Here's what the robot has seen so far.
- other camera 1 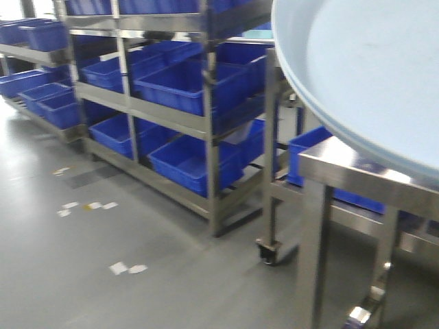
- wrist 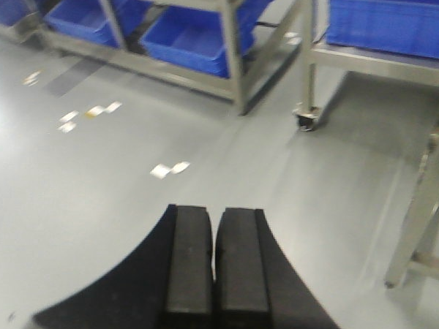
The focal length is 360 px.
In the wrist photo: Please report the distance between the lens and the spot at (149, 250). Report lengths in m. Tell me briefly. The camera is 0.10 meters from the spot at (149, 250).
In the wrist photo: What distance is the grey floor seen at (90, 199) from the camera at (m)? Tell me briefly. Around 1.39 meters.
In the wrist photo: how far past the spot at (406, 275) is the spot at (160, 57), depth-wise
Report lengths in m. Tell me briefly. 0.59 meters behind.
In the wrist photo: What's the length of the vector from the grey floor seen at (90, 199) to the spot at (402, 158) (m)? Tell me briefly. My estimate is 1.16 meters.
